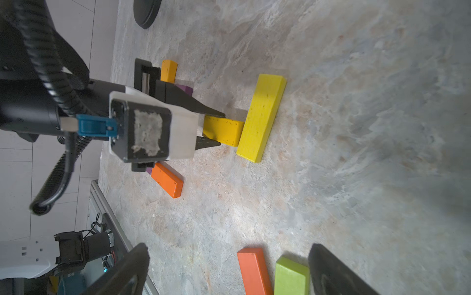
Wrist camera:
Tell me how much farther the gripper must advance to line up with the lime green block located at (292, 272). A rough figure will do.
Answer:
About 4 cm
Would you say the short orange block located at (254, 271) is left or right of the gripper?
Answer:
Right
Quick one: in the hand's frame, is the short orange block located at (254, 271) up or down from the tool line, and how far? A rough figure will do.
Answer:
Down by 11 cm
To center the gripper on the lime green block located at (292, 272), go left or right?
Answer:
Right
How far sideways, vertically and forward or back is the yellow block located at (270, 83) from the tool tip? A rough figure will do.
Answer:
Right by 4 cm, up by 7 cm and forward by 13 cm
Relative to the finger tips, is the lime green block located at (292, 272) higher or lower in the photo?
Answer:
Lower
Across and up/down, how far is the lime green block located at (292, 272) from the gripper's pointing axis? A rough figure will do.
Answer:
Right by 6 cm and down by 8 cm
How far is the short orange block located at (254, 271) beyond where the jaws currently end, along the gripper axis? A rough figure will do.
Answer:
About 5 cm
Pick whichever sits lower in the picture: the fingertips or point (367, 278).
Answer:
Point (367, 278)
